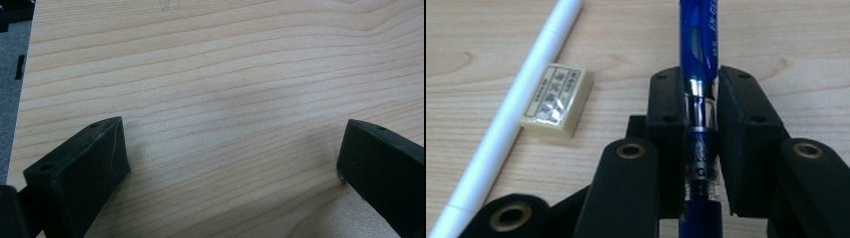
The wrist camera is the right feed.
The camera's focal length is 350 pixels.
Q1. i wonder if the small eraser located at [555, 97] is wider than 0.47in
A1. Yep.

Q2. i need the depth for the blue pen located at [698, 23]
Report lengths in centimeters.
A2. About 11.1cm.

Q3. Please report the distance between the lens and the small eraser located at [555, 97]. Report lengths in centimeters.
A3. About 15.6cm.

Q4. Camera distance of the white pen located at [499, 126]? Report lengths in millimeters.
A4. About 153mm.

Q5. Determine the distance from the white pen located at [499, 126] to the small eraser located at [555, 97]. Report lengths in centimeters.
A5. About 2.7cm.

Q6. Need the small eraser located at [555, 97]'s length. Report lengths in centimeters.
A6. About 3.3cm.

